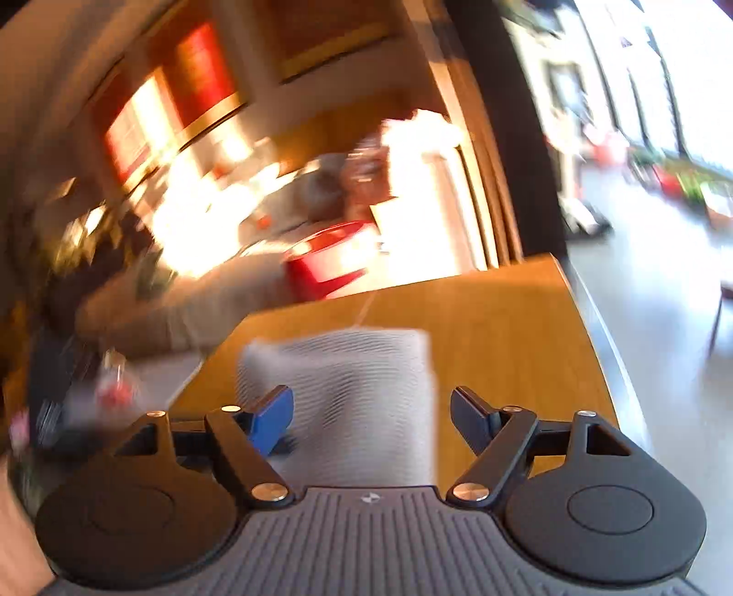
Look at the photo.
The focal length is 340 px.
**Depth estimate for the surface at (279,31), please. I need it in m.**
1.333 metres.

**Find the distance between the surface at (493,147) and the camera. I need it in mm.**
948 millimetres.

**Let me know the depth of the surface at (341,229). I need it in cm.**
86.2 centimetres.

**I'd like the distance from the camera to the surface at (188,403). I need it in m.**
0.425 metres.

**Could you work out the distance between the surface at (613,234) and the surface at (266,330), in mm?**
1742 millimetres.

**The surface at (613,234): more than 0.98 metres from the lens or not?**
Yep.

